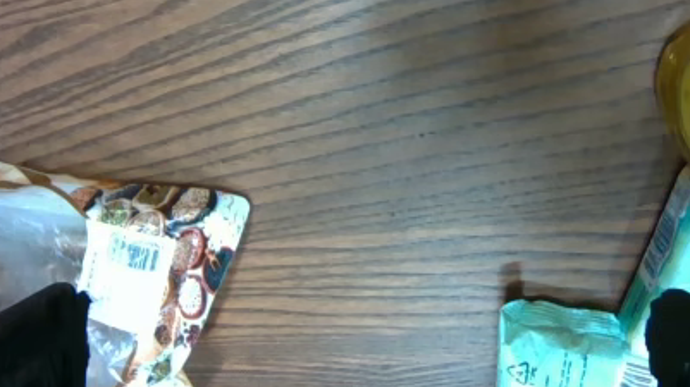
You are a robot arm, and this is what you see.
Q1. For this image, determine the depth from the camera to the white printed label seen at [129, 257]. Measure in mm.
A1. Roughly 250 millimeters from the viewpoint.

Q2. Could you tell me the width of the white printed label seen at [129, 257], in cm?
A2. About 4 centimeters across.

